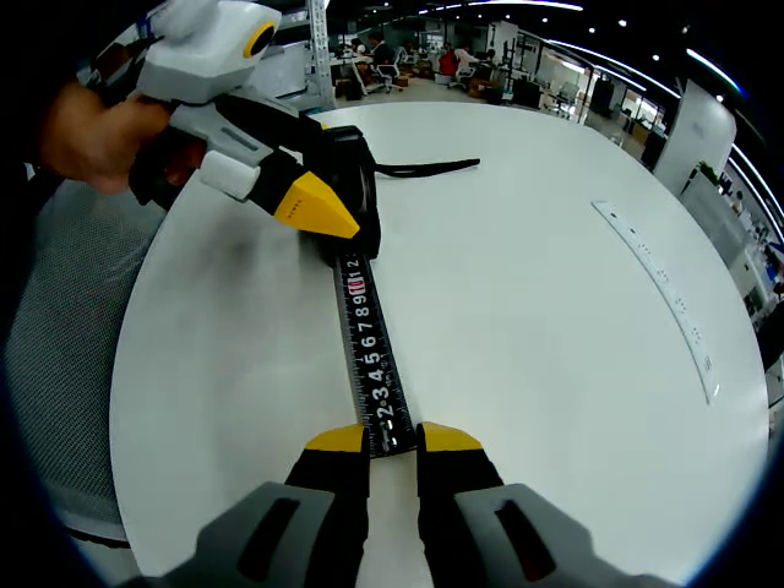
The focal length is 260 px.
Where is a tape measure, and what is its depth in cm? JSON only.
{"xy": [376, 386], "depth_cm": 12.2}
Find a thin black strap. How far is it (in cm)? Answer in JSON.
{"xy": [423, 170], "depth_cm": 25.0}
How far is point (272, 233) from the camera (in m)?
0.21
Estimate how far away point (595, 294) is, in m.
0.17
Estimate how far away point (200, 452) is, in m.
0.11
